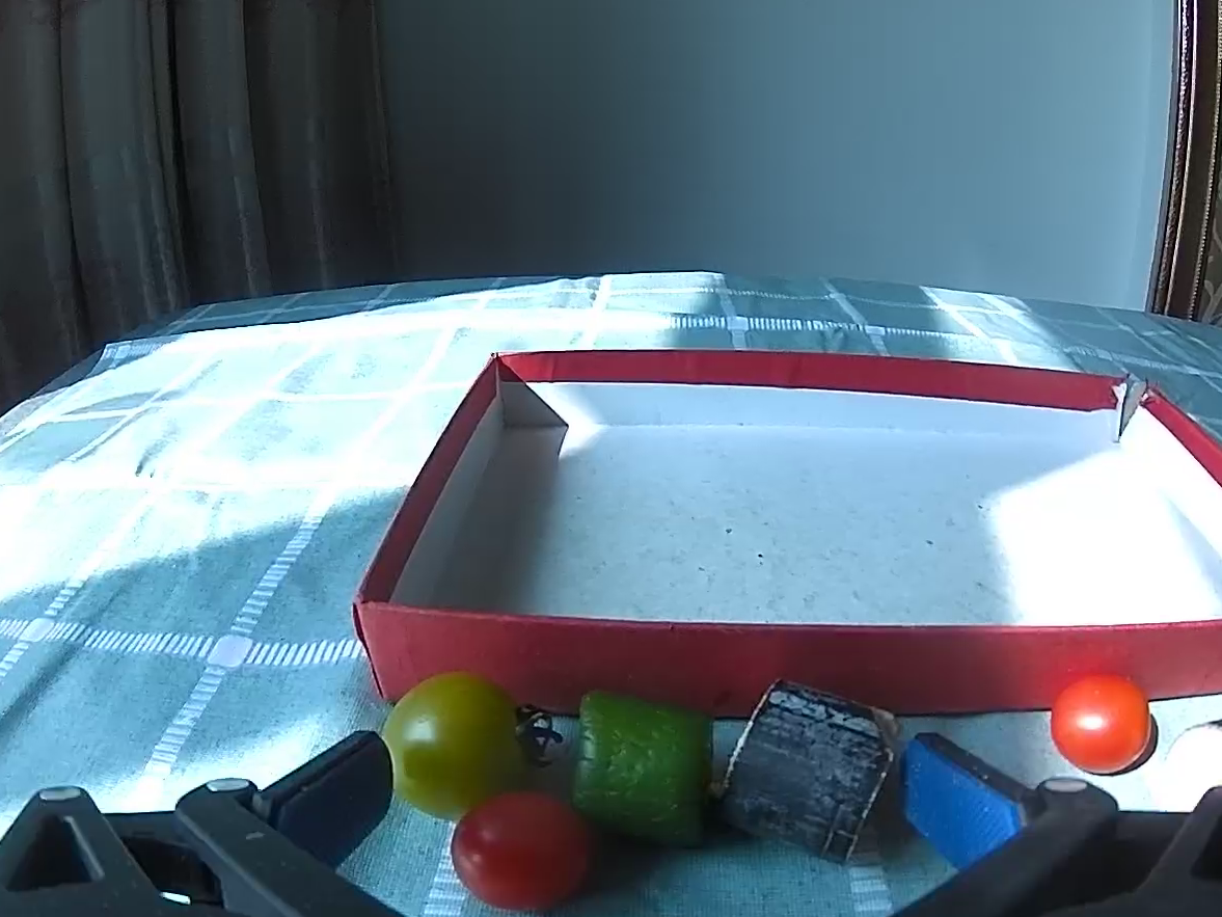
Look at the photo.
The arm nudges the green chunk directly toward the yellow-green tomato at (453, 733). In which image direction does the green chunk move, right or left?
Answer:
Left.
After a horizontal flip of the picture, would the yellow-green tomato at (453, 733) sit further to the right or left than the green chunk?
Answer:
Right.
